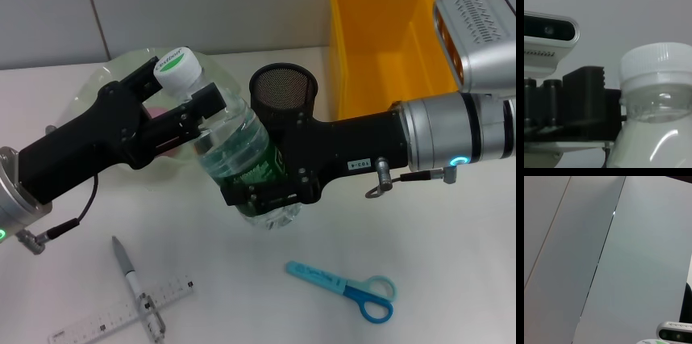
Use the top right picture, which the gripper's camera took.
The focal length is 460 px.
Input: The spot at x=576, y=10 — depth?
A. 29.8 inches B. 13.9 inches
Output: A. 29.8 inches
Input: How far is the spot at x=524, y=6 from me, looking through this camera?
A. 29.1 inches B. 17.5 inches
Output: A. 29.1 inches
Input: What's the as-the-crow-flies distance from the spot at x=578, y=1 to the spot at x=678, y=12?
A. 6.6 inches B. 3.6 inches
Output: A. 6.6 inches
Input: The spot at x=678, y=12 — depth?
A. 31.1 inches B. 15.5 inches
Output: A. 31.1 inches
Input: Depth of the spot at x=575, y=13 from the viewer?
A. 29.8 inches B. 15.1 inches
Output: A. 29.8 inches
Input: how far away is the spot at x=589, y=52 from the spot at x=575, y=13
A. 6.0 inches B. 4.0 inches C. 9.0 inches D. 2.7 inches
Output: D. 2.7 inches
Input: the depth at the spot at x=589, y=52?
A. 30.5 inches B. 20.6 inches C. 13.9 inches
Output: A. 30.5 inches
